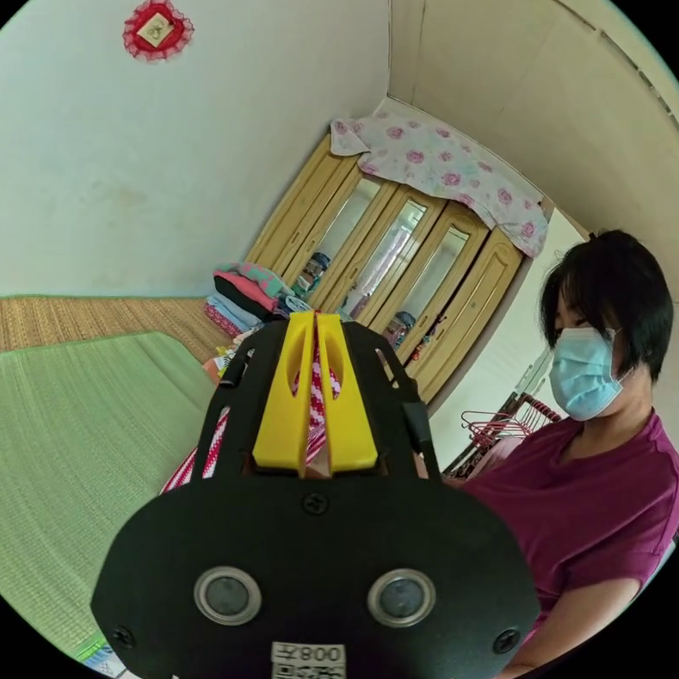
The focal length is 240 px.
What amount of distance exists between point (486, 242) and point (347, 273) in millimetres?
1519

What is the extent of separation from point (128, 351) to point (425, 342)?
2403 mm

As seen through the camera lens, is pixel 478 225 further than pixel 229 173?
Yes

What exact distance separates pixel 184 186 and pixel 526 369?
372.2cm

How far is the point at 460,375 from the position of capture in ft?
7.987

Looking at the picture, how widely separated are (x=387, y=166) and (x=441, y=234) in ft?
2.996

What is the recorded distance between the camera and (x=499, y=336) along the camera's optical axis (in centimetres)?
231.3

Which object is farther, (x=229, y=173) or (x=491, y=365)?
(x=491, y=365)

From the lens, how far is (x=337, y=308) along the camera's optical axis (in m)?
2.453

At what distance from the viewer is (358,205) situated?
7.751 ft

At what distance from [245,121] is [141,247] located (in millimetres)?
1164

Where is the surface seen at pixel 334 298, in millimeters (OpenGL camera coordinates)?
(-52, 432, -2497)

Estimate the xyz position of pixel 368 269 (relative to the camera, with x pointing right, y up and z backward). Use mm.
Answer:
(311, 722, -2443)

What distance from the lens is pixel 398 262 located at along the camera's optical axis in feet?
7.666

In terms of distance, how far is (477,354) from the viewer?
92.90 inches

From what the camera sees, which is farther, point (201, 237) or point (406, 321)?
point (406, 321)

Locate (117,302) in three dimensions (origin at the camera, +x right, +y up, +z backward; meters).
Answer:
(-1.458, 0.220, -1.153)

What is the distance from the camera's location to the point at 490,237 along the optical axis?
6.876 ft

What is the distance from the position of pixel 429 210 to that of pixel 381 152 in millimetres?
818

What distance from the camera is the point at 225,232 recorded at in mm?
1886

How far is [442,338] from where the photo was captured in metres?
2.317
